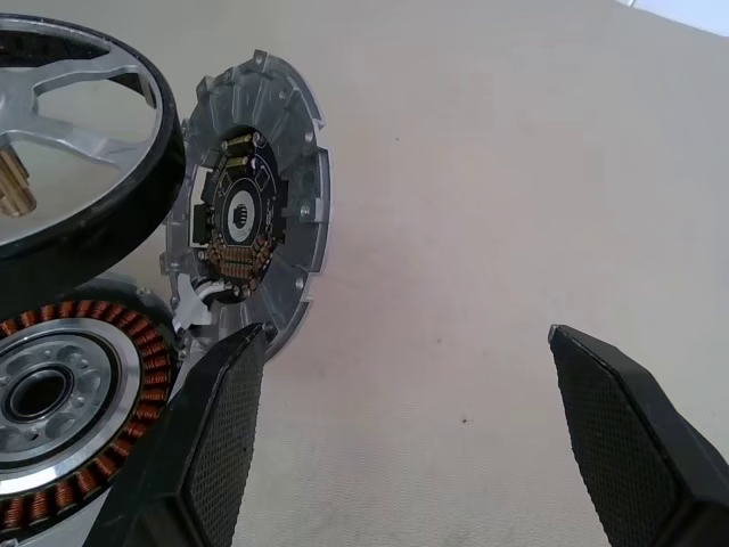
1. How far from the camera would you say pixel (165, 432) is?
0.060 m
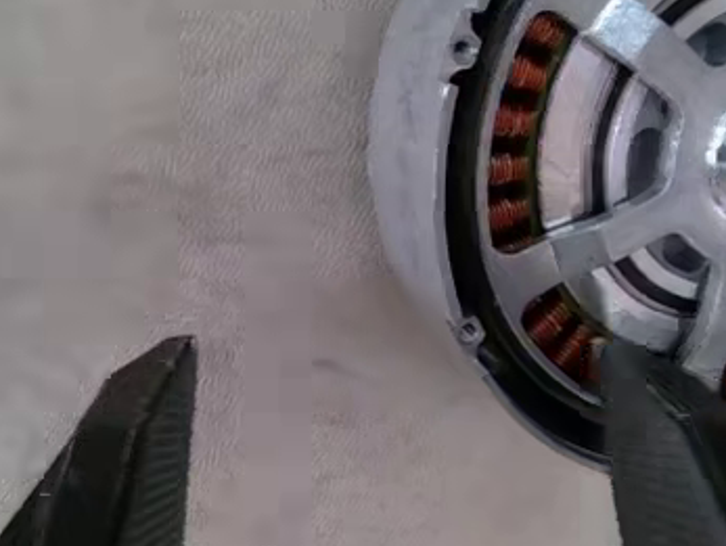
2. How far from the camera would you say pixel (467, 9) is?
0.090 m
